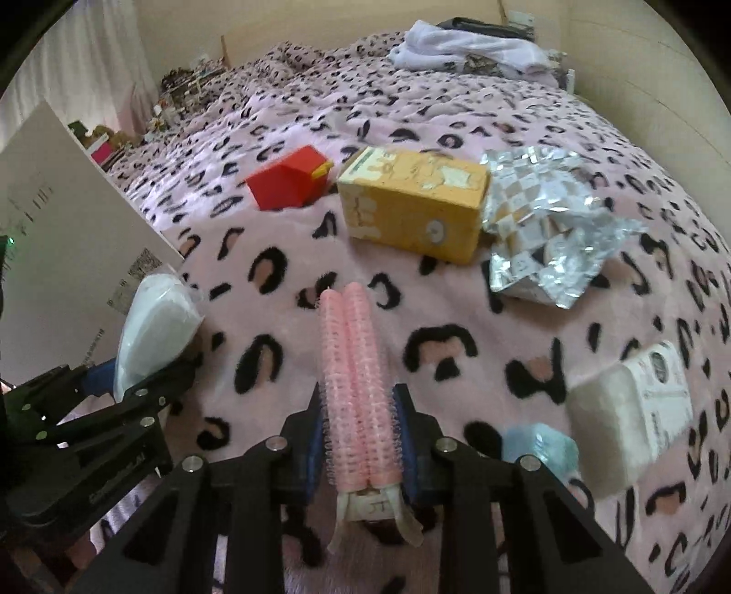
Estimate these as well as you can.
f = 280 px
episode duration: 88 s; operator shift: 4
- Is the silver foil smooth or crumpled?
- Crumpled
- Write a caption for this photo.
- A robot gripper holds a bumpy pink item above a spotted bed scattered with small boxes and wrappers.
- How far is the point at 269,383 from me, looking through this camera?
- About 14.5 cm.
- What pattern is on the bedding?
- The bedding has a leopard-style print of dark, broken spots on pale pink.
- Can you see whether the point at 282,243 or the blanket at pixel 457,320 is farther from the camera?
- The point at 282,243.
- i need the depth for the point at pixel 359,379
- About 10.0 cm.
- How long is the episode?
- The episode lasts 88 s.
- Between the point at 372,272 and the point at 413,352, what's closest to the camera?
- The point at 413,352.
